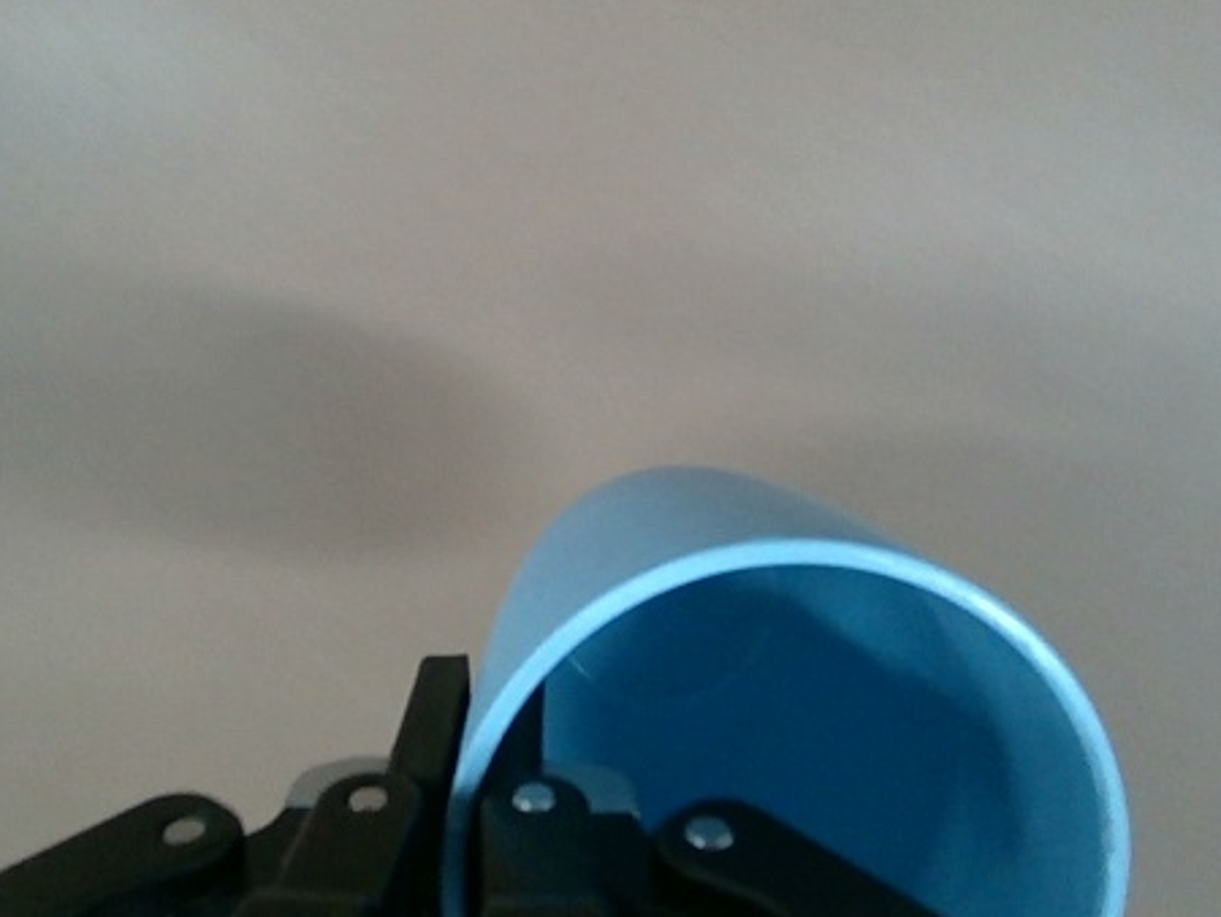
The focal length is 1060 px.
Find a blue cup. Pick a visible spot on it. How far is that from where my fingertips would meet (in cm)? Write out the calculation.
Where the fingertips would meet: at (477, 762), depth ≈ 16.4 cm
Blue cup: at (731, 638), depth ≈ 23.4 cm
Ahead = object depth − fingertip depth = 23.4 − 16.4 = 7.0 cm
Right of the fingertips ≈ 5.2 cm
Down from the fingertips ≈ -0.1 cm
Total distance = √(ahead² + right² + down²) = √(7.0² + 5.2² + (-0.1)²) = 8.7 cm
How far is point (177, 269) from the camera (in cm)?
30.4
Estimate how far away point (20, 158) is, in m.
0.298
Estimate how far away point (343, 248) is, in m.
0.305
